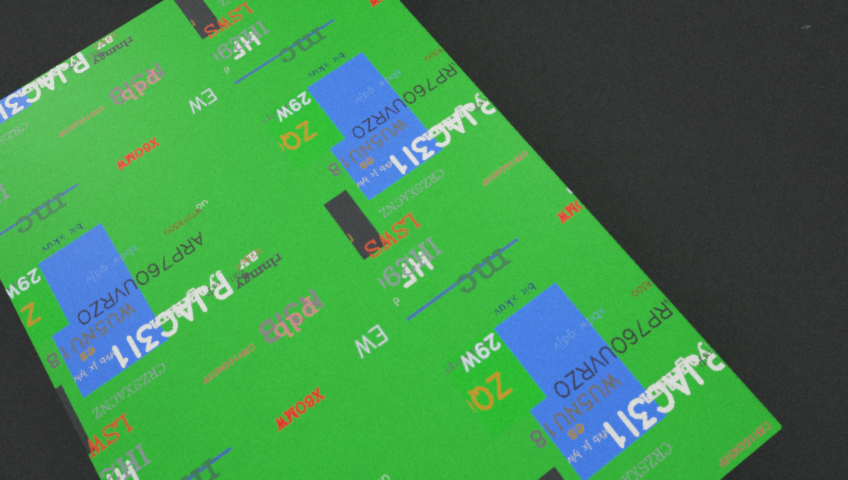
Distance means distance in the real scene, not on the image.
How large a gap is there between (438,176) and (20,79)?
181 mm

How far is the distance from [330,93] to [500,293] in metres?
0.09

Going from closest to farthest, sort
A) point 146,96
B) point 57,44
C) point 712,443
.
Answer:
point 712,443
point 146,96
point 57,44

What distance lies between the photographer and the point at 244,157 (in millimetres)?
207

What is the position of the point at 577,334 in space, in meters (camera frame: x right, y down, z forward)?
(0.042, 0.026, 0.181)

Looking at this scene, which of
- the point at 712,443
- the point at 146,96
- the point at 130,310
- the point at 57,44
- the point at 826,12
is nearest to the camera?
the point at 712,443

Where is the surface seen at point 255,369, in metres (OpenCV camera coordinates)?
(-0.048, 0.037, 0.184)

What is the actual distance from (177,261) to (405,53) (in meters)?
0.10

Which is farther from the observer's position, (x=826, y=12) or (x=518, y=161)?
(x=826, y=12)

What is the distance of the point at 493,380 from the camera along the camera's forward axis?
7.02 inches

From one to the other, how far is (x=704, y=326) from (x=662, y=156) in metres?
0.06

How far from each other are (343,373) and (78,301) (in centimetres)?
8.4

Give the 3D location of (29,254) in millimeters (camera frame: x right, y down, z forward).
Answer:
(-122, 4, 202)

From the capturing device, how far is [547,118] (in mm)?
235

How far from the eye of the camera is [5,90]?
258mm

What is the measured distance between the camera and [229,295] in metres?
0.19

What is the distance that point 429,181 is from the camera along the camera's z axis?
19.9 cm

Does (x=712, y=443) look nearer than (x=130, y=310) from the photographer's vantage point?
Yes

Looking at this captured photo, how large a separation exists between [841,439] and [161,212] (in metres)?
0.22

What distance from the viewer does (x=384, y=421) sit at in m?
0.18

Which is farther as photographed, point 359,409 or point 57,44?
point 57,44

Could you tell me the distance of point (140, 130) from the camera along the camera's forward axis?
0.21 m

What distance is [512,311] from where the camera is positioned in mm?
184
